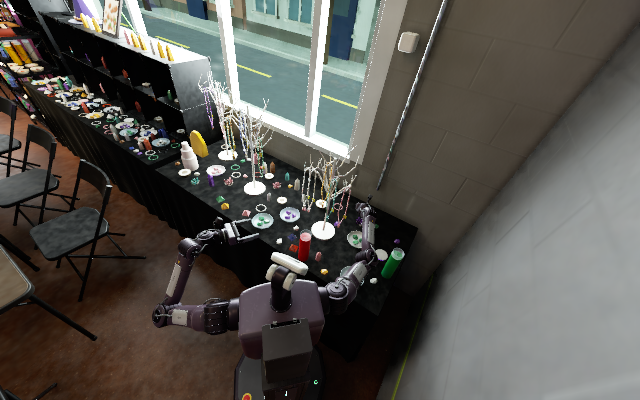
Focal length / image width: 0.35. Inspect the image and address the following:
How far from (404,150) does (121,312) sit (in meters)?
2.241

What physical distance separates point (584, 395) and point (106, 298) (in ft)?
8.161

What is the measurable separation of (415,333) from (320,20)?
6.151 feet

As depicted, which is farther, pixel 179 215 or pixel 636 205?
pixel 179 215

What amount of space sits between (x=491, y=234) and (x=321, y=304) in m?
0.810

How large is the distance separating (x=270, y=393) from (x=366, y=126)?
1376mm

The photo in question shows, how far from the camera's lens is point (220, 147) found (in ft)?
6.842

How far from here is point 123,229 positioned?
7.387ft

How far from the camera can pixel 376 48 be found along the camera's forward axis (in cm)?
122.4

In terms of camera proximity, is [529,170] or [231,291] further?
[231,291]

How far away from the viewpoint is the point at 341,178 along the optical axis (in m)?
1.817

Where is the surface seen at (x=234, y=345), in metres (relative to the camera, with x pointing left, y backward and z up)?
(0.590, -1.676, -1.005)

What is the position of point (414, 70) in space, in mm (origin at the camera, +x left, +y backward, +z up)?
(-463, -1189, 634)

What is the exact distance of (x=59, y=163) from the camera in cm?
279.7

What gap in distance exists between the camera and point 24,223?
7.148 ft

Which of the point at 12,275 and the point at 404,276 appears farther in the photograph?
the point at 404,276

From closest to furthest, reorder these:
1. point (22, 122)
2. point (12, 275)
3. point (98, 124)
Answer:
point (12, 275) < point (98, 124) < point (22, 122)

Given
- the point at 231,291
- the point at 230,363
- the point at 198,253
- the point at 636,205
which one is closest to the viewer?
the point at 636,205

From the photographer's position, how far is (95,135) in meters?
2.125

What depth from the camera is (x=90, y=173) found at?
1.707 meters

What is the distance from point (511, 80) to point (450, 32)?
32.7cm

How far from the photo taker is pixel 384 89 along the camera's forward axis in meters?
1.312

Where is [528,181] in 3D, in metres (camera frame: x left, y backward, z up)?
(-0.842, -0.980, 0.075)
